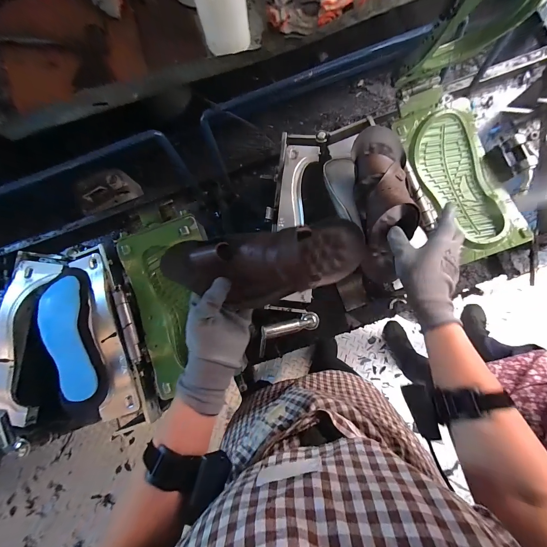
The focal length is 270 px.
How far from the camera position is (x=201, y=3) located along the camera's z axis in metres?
0.468

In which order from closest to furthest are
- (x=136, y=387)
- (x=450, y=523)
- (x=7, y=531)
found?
(x=450, y=523)
(x=136, y=387)
(x=7, y=531)

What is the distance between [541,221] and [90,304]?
0.926m

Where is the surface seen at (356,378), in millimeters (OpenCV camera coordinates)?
(198, 248, 633)

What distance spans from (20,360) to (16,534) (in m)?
1.476

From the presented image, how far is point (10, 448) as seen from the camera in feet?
1.672

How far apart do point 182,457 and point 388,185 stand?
0.487m

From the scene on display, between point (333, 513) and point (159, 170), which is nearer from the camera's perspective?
point (333, 513)

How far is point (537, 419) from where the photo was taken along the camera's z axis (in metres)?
0.503

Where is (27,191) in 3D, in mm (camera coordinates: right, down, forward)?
(-990, -332, 1077)

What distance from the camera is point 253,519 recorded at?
201 millimetres

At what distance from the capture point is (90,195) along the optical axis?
1.113m

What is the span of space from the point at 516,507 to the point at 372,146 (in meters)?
0.508

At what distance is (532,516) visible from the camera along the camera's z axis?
0.245 metres

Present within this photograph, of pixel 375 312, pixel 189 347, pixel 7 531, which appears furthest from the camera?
pixel 7 531

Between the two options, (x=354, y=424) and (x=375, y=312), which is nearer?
(x=354, y=424)

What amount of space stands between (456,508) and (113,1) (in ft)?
2.959

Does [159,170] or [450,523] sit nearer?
[450,523]

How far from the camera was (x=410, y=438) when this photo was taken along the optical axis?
448 millimetres

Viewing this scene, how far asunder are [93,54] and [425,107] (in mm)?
667

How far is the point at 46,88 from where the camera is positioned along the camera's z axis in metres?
0.536

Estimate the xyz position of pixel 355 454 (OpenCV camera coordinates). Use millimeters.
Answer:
(77, 172, 254)

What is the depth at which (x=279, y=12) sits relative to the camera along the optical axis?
21.17 inches
